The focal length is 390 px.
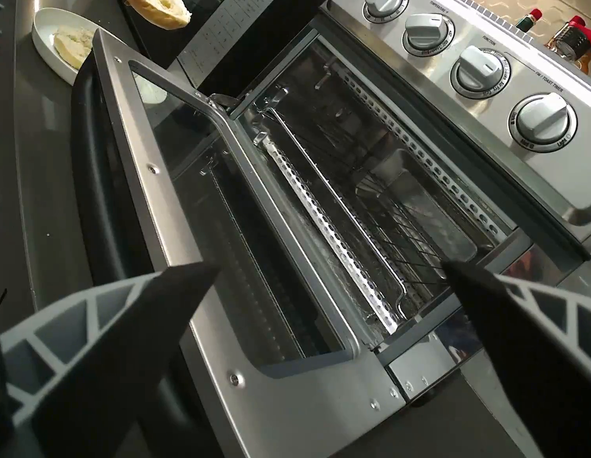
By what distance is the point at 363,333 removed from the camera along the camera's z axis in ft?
1.096

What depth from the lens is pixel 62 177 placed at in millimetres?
302

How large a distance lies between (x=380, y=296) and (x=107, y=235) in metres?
0.226

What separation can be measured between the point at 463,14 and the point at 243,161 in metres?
0.277

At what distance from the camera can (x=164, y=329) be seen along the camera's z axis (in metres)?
0.099

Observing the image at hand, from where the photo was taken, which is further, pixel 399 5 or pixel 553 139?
pixel 399 5

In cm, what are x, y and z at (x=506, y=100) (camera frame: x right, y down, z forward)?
(17.3, -10.2, 28.2)

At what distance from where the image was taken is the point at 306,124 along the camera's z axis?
42.6 centimetres

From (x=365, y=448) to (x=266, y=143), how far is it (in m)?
0.327

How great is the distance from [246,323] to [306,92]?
26.1cm

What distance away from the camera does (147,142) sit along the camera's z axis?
0.281 m

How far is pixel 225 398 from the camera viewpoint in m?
0.177

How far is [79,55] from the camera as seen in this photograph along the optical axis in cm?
40.0

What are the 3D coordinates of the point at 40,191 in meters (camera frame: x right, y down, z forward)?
(-0.190, -0.024, 0.278)

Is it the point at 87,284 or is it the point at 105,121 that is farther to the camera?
the point at 105,121

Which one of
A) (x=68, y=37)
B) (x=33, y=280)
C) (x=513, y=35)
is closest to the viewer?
(x=33, y=280)

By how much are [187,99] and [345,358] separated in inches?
13.03

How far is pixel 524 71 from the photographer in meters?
0.277

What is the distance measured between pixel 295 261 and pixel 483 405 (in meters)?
0.431

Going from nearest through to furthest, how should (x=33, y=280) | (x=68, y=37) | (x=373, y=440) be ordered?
(x=33, y=280) → (x=373, y=440) → (x=68, y=37)

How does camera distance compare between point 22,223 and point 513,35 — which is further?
point 513,35

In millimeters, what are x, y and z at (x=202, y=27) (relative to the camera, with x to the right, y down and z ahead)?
(-135, -280, 505)

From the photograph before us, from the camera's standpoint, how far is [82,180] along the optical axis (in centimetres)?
29.7
